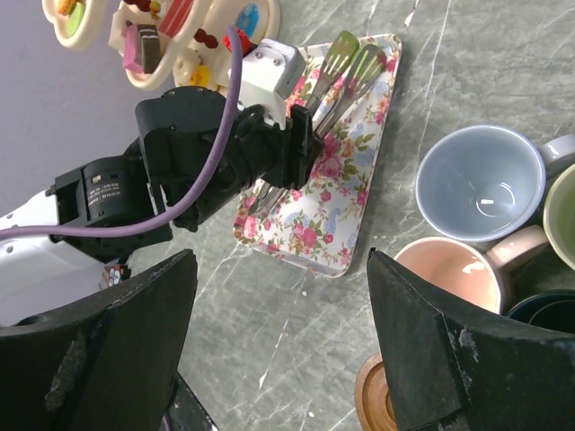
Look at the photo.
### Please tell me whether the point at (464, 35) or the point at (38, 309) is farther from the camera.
the point at (38, 309)

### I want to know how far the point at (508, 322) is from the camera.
7.5 centimetres

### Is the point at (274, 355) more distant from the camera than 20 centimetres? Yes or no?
yes

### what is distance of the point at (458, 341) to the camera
6.5 centimetres

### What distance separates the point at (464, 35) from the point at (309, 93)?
20.3 centimetres

